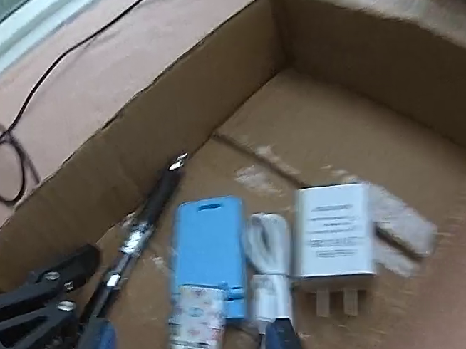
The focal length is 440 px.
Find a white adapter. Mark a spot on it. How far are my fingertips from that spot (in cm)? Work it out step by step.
Where the fingertips would meet: pixel (192, 337), depth ~ 12.9 cm
White adapter: pixel (335, 215), depth ~ 19.8 cm
Ahead = object depth - fingertip depth = 19.8 - 12.9 = 6.9 cm
Right of the fingertips ~ 6.7 cm
Down from the fingertips ~ -3.7 cm
Distance = sqrt(ahead**2 + right**2 + down**2) = sqrt(6.9**2 + 6.7**2 + (-3.7)**2) = 10.3 cm
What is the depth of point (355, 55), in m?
0.244
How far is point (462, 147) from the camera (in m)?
0.217
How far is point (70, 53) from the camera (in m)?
0.421
